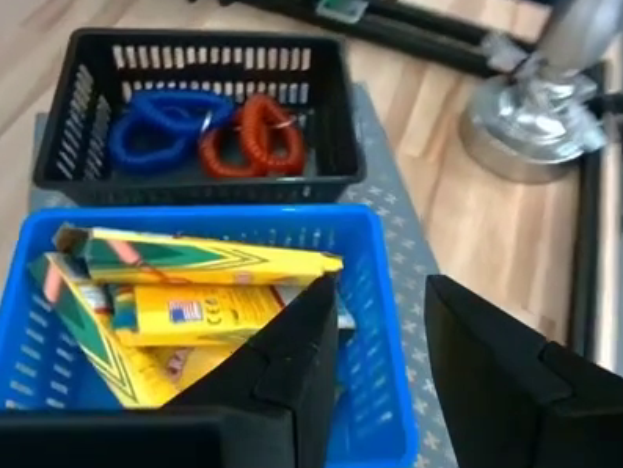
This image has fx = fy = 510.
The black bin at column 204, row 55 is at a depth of 313mm.
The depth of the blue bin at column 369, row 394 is 215mm.
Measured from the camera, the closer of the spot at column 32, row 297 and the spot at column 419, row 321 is the spot at column 32, row 297.
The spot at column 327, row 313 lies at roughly 88mm from the camera.
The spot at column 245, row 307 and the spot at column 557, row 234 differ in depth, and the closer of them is the spot at column 245, row 307.
